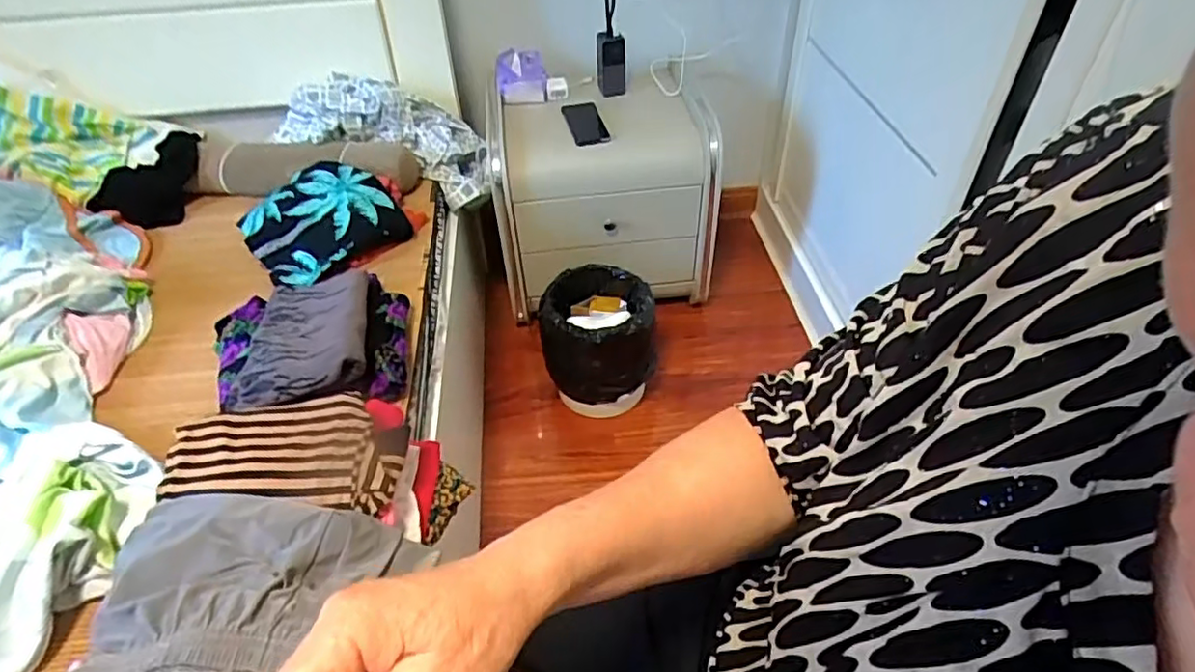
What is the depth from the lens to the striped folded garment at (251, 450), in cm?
68.5
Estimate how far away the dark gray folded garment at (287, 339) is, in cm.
89.9
